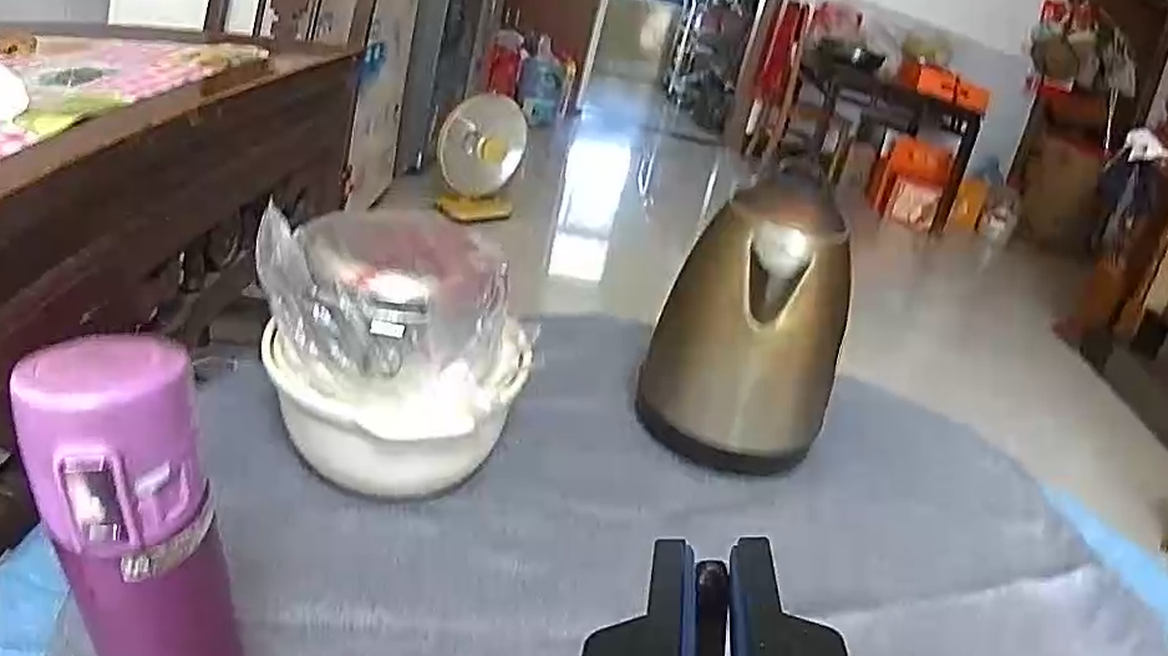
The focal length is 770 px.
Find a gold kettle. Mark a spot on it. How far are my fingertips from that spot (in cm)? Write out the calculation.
Where the fingertips would meet: at (696, 563), depth ≈ 13.1 cm
Gold kettle: at (737, 371), depth ≈ 55.8 cm
Ahead = object depth − fingertip depth = 55.8 − 13.1 = 42.7 cm
Right of the fingertips ≈ 2.9 cm
Down from the fingertips ≈ -2.9 cm
Straight-line distance = √(ahead² + right² + down²) = √(42.7² + 2.9² + (-2.9)²) = 42.9 cm
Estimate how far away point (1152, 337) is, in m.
2.93
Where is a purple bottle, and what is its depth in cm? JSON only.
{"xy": [101, 405], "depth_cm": 15.3}
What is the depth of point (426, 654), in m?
0.37
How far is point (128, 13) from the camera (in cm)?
119.7
